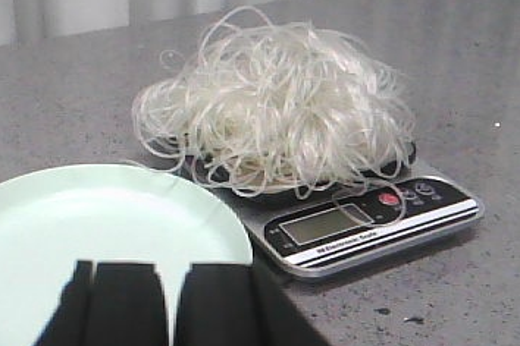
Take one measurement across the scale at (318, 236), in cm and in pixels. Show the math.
Physical size ≈ 14.9 cm
Opposite edges: (252, 237), (482, 204)
Size in pixels = √((482 − 252)² + (237 − 204)²) = 232 px
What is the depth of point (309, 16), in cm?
82.3
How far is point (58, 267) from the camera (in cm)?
42.2
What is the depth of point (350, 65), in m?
0.441
